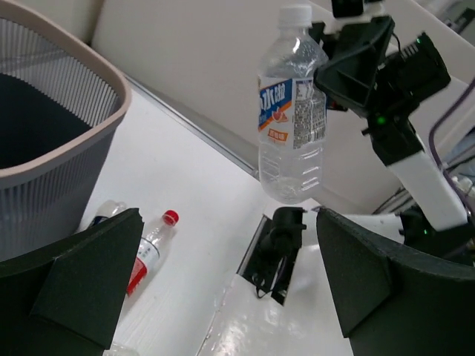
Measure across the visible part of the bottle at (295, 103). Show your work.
Actual size: about 6.5 cm
Edge pixels: (260, 103), (325, 104)
Size in pixels = sqrt((325 - 260)^2 + (104 - 103)^2) = 65 px
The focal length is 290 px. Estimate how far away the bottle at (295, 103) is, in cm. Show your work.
Distance from the camera = focal length * actual size / size in pixels = 290 * 6.5 / 65 = 29.0 cm
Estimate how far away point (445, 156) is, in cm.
80.5
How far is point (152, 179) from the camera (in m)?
0.681
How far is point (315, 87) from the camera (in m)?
0.269
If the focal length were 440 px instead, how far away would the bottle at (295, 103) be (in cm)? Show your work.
Distance from the camera = focal length * actual size / size in pixels = 440 * 6.5 / 65 = 44.0 cm
